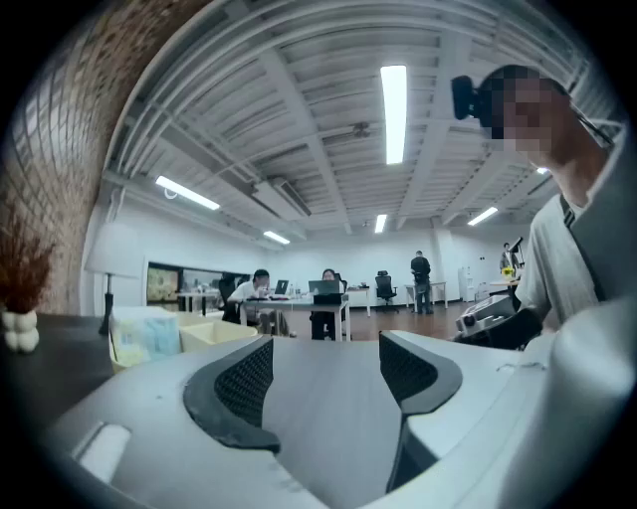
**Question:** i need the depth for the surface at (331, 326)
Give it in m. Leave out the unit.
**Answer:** 1.878

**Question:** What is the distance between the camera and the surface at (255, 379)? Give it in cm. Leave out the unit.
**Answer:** 9.3

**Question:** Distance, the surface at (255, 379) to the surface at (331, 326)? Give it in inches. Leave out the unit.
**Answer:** 78.4

